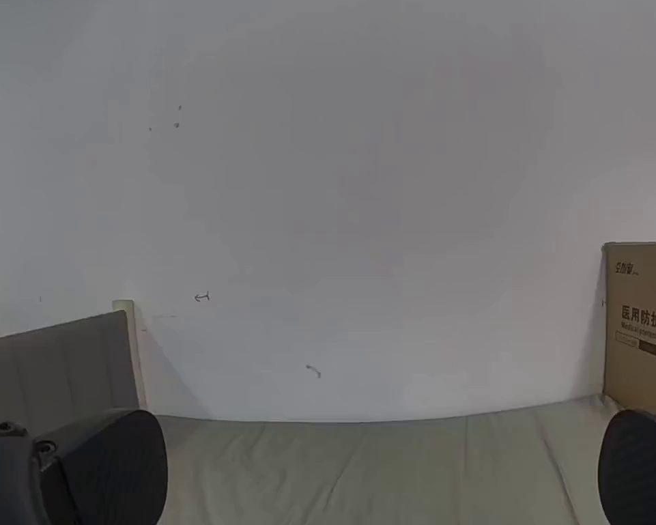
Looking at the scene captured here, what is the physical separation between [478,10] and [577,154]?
578 mm

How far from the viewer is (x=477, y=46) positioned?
3.394ft

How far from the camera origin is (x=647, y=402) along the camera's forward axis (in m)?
0.768

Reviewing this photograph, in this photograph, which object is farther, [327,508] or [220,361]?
[220,361]

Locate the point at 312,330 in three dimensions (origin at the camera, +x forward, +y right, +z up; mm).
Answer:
(1123, -46, -196)

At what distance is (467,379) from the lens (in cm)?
107.3

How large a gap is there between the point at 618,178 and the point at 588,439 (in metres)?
0.815

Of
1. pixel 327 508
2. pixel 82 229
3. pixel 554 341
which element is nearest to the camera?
pixel 327 508

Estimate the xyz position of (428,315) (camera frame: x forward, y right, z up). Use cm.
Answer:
(108.4, 28.5, -15.6)

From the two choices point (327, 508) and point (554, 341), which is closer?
point (327, 508)

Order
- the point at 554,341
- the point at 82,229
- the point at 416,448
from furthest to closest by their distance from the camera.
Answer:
the point at 82,229, the point at 554,341, the point at 416,448

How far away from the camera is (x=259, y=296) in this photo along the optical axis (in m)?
1.139

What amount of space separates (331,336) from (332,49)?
87.6 centimetres

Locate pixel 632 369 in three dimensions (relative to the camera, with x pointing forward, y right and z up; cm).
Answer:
(85.7, 85.6, -33.1)

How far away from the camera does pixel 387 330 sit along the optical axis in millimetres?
1098

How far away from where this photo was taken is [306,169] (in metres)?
1.111

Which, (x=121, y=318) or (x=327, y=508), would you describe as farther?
(x=121, y=318)

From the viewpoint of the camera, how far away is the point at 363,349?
110.7cm

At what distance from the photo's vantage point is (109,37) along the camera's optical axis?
3.885 feet

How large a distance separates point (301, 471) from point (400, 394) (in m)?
0.393

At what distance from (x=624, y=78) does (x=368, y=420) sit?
4.693 ft

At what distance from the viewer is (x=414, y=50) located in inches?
41.76

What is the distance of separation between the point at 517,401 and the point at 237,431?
846mm
